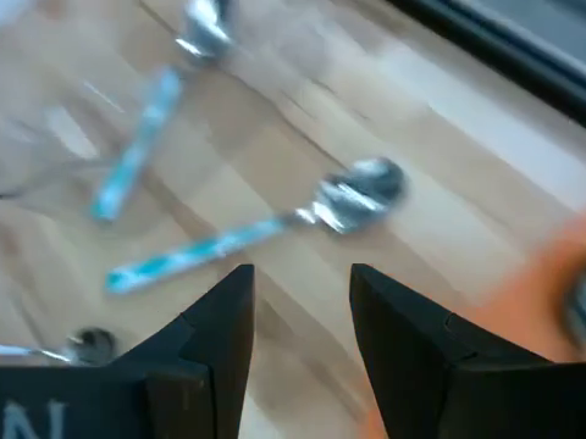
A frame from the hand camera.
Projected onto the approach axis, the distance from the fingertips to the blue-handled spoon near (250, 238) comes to one hundred forty-five millimetres.
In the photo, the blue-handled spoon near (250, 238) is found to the left of the gripper.
